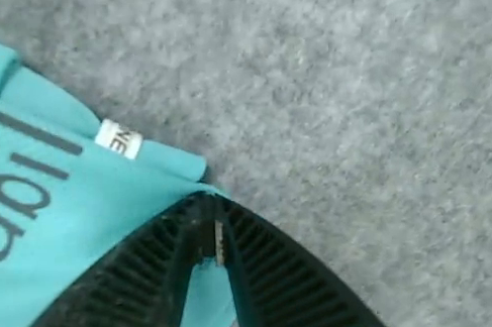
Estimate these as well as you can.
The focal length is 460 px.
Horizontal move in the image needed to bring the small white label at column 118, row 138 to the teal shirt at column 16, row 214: left.
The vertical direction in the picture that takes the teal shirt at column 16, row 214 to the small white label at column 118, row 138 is up.
